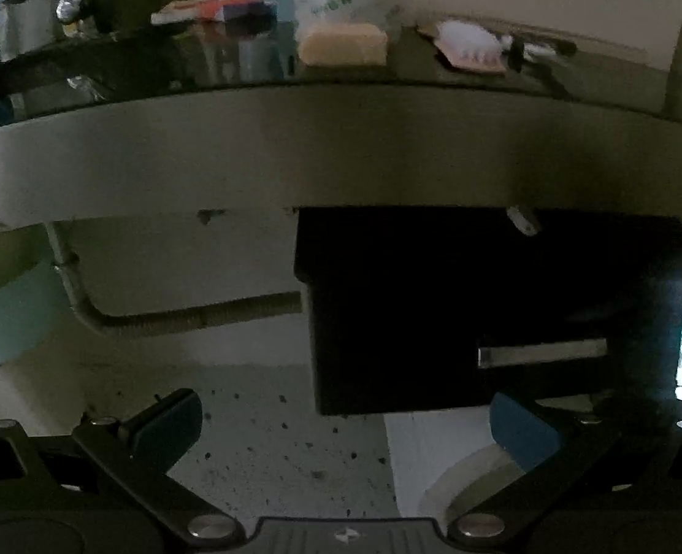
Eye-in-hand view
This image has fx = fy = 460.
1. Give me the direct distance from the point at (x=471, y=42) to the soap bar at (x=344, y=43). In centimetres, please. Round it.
8 centimetres
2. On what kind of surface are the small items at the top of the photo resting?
A dark, glossy countertop
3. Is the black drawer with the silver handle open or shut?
Shut
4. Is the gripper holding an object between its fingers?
No, there is nothing held between the gripper's fingers.
